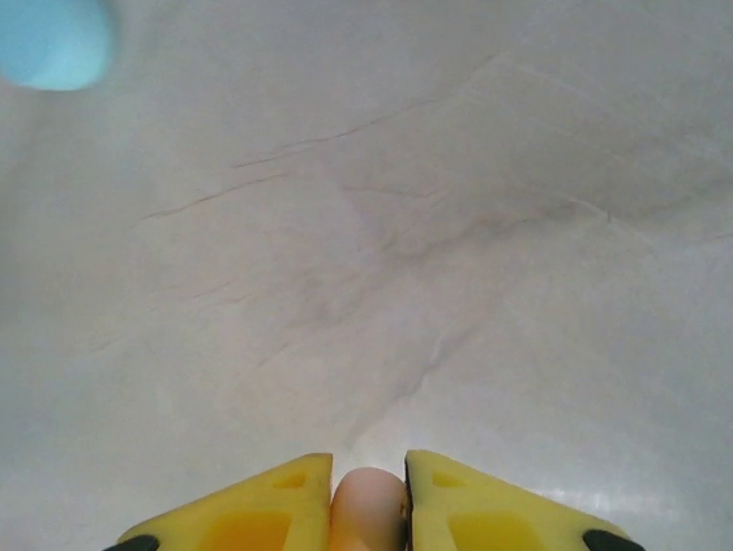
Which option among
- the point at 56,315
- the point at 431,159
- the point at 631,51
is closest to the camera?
the point at 631,51

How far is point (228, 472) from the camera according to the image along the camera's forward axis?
198 millimetres

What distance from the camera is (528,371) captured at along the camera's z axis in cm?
14.9

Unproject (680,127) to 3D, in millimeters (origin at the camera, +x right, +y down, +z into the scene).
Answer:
(76, -36, 125)

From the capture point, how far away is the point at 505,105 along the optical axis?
13.8cm

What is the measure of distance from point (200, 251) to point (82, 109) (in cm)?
7.1

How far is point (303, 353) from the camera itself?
0.175 meters

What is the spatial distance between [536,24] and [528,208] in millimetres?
47

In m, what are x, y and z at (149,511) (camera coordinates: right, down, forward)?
(-0.095, 0.103, 0.219)

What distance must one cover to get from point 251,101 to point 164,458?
0.147 meters

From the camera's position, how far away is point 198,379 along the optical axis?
19.4cm

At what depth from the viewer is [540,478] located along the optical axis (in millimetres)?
154

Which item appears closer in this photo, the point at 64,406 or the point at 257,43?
the point at 257,43

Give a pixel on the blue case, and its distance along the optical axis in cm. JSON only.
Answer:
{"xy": [34, 25], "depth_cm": 15.9}

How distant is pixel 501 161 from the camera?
141mm

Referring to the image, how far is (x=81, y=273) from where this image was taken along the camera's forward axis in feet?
0.674

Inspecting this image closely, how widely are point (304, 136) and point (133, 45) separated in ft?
0.238

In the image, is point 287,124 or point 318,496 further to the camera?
point 287,124
